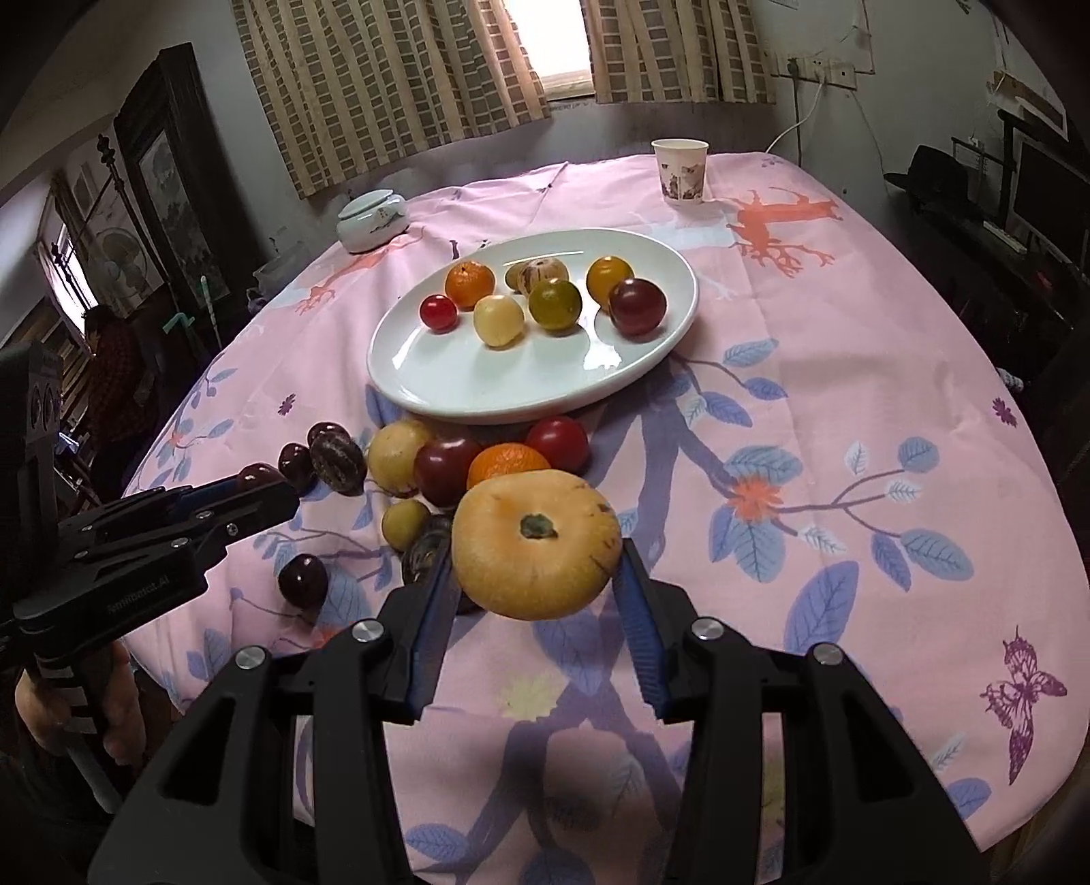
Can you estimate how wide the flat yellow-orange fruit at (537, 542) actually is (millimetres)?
45 mm.
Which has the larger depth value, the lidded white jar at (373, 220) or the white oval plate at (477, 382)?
The lidded white jar.
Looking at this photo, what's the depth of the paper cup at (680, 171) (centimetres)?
40.8 cm.
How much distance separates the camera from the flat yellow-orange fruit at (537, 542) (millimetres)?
103 mm.
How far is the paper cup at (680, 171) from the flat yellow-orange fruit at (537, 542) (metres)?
0.499 m.
